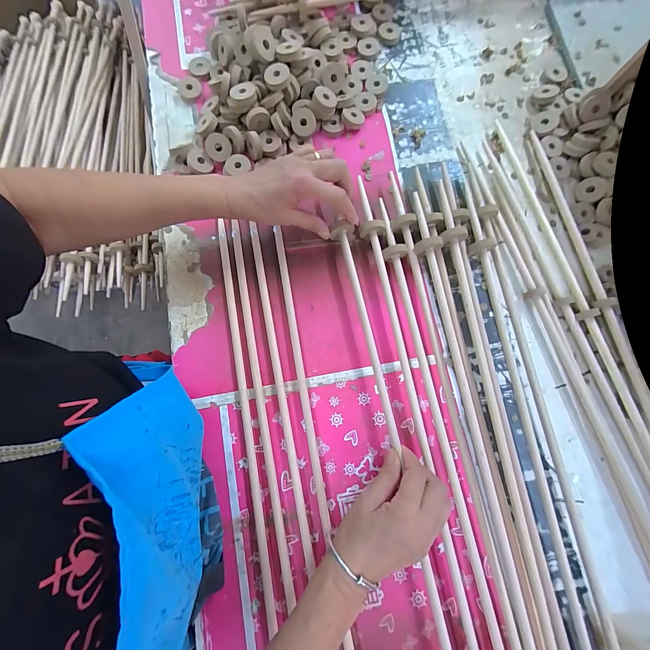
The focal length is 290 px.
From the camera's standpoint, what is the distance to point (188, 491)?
237mm

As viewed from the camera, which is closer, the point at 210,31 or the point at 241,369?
the point at 241,369

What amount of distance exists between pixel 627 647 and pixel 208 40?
96.5cm

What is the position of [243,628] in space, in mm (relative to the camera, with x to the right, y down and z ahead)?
(-91, 336, 323)

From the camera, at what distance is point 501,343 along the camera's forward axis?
1.282 ft

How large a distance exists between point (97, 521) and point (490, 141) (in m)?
0.61

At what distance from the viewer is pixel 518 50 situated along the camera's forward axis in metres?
0.47

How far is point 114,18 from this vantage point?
2.254ft

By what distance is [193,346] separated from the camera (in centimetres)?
38.1

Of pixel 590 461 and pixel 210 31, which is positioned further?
pixel 210 31

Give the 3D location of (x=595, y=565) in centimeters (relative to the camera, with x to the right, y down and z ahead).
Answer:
(31.4, 27.9, 33.9)

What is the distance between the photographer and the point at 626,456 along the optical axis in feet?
1.19

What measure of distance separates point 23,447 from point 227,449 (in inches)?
9.19

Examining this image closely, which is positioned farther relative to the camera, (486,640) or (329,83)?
(329,83)

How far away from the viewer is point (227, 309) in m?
0.40

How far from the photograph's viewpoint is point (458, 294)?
404 millimetres

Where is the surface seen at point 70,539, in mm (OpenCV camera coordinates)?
(-143, 120, 164)

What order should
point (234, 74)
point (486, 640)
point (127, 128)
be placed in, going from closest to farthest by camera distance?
point (486, 640) < point (234, 74) < point (127, 128)

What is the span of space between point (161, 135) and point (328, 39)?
0.953 ft

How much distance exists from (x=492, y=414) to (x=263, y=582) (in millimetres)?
338

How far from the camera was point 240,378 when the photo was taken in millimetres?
376

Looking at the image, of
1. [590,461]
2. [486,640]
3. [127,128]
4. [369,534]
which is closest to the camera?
[369,534]

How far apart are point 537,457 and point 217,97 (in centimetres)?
65.7
